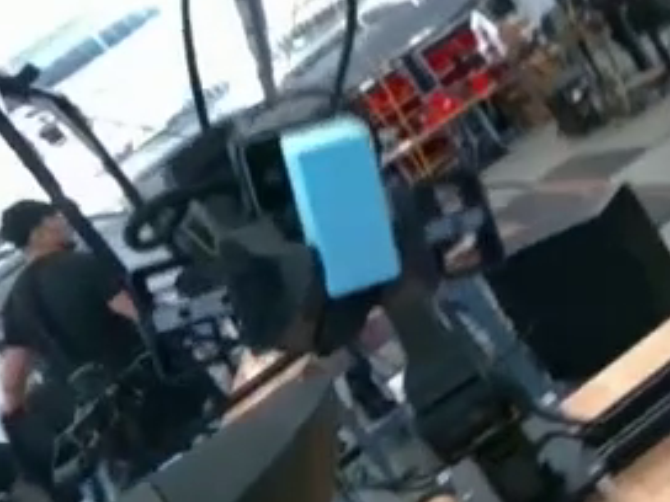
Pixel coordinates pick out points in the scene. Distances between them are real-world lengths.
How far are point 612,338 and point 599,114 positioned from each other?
3.601 meters

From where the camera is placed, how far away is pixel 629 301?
96.90 inches

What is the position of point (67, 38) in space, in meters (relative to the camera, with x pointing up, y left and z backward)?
(1.309, 1.617, -5.170)

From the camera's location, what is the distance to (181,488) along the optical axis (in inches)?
2.85

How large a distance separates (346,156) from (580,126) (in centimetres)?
579.5

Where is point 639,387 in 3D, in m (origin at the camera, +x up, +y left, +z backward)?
(-0.128, -0.284, -0.707)

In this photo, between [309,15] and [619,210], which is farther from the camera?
[309,15]

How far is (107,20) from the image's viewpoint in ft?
16.992

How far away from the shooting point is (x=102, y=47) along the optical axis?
5.219 metres

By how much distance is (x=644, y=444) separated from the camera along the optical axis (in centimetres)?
64.9

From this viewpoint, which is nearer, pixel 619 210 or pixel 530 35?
pixel 619 210

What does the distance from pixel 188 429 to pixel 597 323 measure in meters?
1.340

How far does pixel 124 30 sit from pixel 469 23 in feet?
7.618

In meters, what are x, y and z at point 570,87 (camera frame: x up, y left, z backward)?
(1.207, -1.735, -5.685)

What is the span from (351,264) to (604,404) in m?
0.517

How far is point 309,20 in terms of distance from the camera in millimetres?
5484

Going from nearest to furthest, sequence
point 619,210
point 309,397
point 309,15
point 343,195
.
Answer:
1. point 309,397
2. point 343,195
3. point 619,210
4. point 309,15

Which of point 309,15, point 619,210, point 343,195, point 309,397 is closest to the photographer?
point 309,397

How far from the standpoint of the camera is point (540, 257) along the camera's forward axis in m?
2.619

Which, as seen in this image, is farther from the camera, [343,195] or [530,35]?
[530,35]

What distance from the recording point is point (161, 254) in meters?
0.425

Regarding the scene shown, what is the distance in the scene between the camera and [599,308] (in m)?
2.527

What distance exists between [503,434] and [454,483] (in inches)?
4.62
